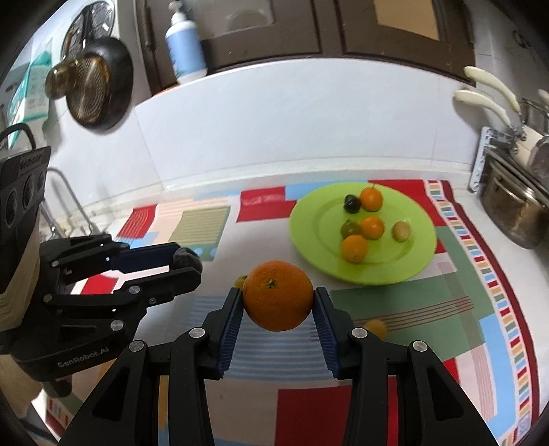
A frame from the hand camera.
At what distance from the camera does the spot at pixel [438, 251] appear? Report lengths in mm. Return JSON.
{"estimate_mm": 240}

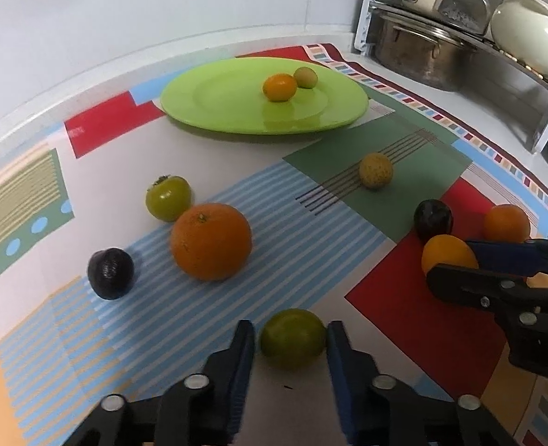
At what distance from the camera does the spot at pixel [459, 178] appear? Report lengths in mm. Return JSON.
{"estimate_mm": 229}

